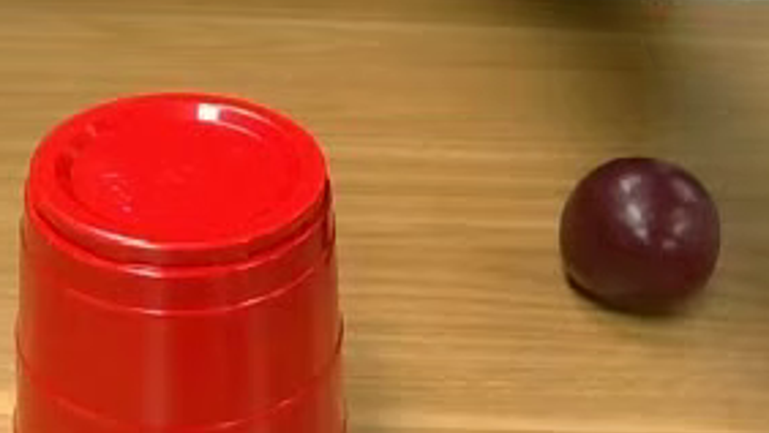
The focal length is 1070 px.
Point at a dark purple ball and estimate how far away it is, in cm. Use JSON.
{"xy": [639, 230], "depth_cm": 34.9}
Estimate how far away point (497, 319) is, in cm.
36.3
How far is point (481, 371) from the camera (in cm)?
34.0
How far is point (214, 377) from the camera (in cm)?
20.8
